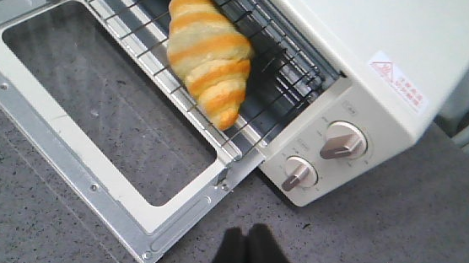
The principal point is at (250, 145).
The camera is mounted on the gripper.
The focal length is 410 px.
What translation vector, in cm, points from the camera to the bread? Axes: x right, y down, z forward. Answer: (-3.6, -8.1, 36.2)
